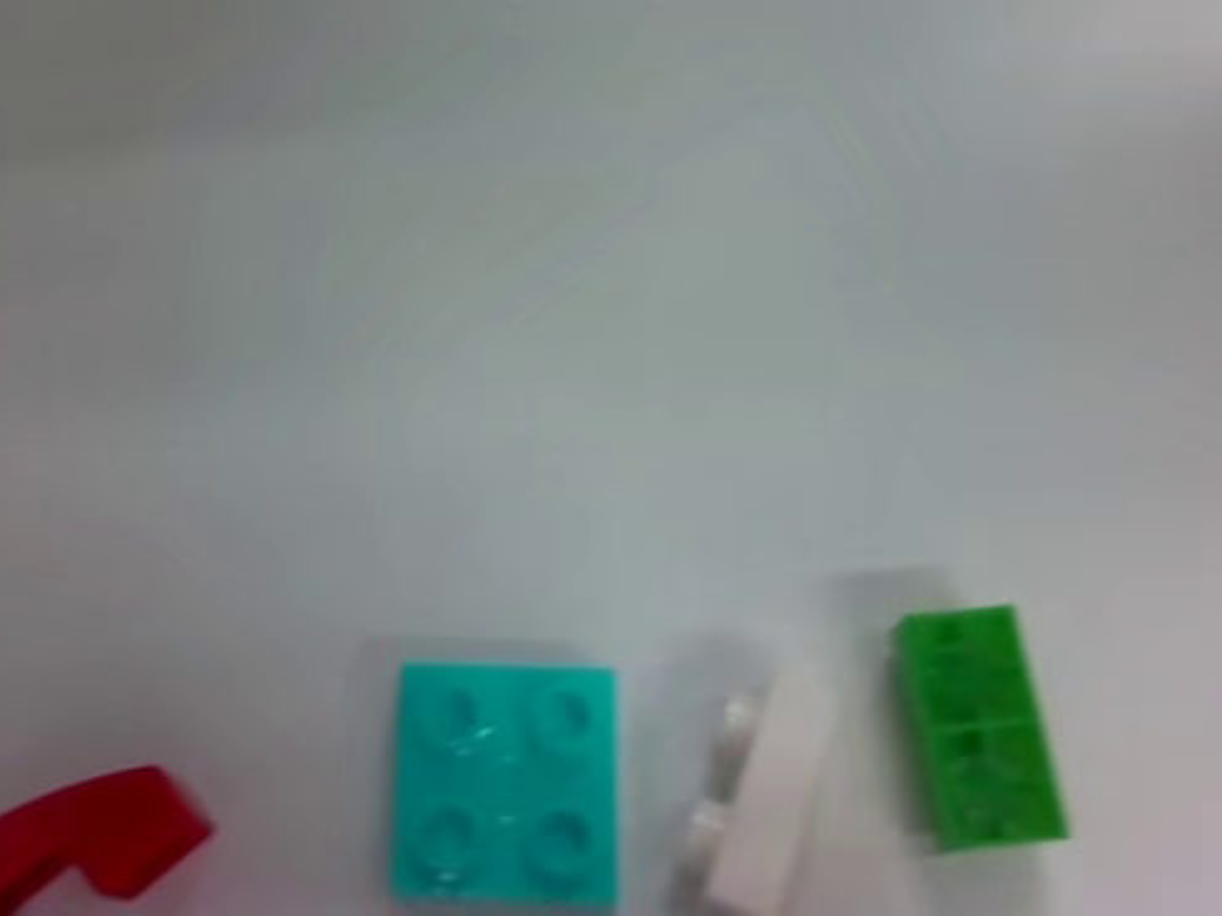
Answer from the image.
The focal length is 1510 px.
I need the width of the green block at x=974, y=718. (Unit: inches) Tell me briefly.
Around 0.7 inches across.
need distance the green block at x=974, y=718 to the white block at x=765, y=827
(Unit: inches) Answer in a sentence.
My estimate is 1.3 inches.
